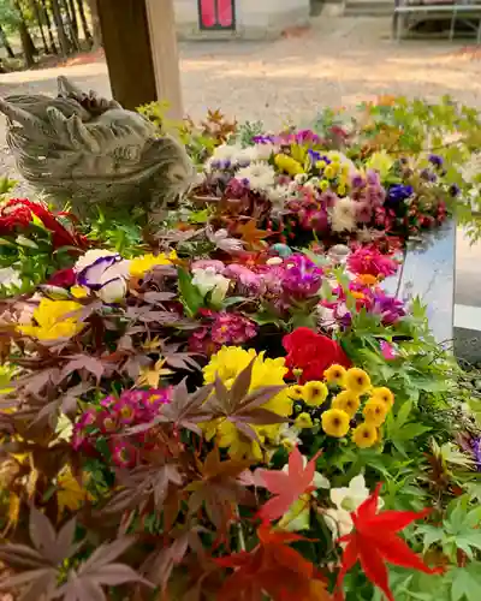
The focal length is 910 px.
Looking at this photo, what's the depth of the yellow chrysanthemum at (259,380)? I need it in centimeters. 73.6cm
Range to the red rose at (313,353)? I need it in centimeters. 81.0cm
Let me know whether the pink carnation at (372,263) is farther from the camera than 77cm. yes
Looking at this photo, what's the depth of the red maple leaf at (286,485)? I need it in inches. 24.9in
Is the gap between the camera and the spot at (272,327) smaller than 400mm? no
